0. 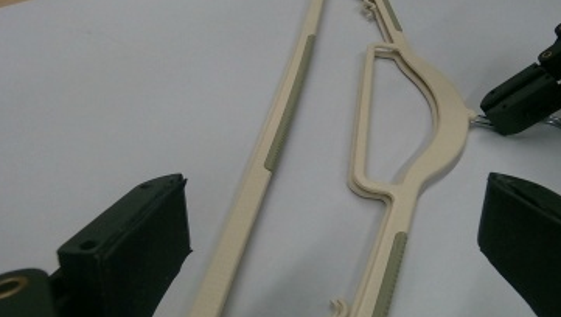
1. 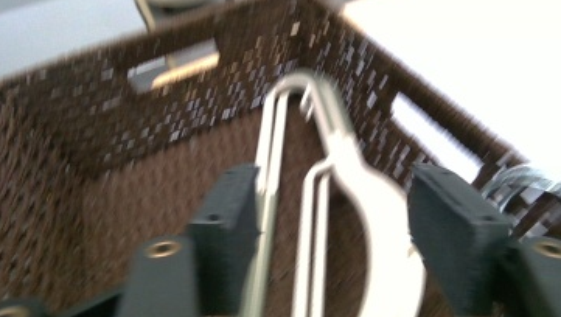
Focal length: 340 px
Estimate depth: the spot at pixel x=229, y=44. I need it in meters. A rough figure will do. Roughly 0.31 m.
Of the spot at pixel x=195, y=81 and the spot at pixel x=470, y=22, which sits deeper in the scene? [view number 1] The spot at pixel x=470, y=22.
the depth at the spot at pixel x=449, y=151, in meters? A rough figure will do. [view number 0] Roughly 0.20 m.
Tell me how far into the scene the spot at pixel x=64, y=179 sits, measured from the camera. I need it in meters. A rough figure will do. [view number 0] Roughly 0.19 m.
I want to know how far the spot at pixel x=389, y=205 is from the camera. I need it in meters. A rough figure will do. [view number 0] Roughly 0.17 m.
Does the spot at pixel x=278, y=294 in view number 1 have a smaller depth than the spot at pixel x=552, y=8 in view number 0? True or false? True.
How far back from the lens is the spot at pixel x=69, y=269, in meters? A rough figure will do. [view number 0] Roughly 0.06 m.
